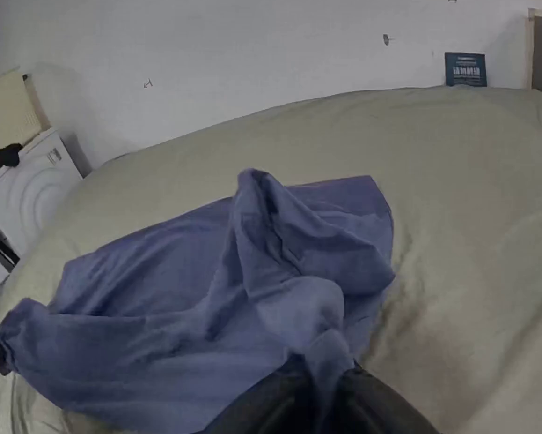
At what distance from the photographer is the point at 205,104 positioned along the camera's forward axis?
106.9 cm

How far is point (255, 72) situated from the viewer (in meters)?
0.952

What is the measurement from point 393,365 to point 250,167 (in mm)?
452

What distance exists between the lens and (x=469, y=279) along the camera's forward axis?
205mm

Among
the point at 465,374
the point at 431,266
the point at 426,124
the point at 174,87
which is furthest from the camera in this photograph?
the point at 174,87

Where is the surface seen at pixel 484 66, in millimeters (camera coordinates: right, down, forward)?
(787, -627, 703)

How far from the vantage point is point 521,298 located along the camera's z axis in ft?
0.538

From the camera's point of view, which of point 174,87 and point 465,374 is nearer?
point 465,374

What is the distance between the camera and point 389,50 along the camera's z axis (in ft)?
2.610

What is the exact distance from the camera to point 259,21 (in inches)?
32.57

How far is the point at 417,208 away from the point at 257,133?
527mm

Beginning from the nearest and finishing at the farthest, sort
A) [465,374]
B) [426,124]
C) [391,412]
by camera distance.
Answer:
[391,412], [465,374], [426,124]

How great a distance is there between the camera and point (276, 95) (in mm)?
995

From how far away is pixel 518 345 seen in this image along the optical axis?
0.449ft

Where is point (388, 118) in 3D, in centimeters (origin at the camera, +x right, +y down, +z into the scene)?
(26.9, -24.2, 56.5)

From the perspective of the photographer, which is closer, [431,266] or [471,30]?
[431,266]

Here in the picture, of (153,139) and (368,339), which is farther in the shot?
(153,139)

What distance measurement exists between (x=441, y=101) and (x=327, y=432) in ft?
2.595

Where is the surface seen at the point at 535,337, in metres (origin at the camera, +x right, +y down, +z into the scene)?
(0.224, 0.102, 0.132)

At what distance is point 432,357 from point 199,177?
553 millimetres

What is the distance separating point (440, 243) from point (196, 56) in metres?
1.094

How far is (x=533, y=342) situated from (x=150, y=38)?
139.3 cm

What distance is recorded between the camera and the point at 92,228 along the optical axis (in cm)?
60.1
